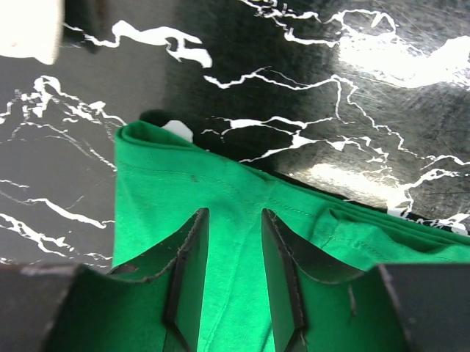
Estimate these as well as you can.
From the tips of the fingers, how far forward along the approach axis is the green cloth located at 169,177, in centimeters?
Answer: ~2.6cm.
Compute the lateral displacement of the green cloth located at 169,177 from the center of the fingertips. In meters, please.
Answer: Left: 0.037m.
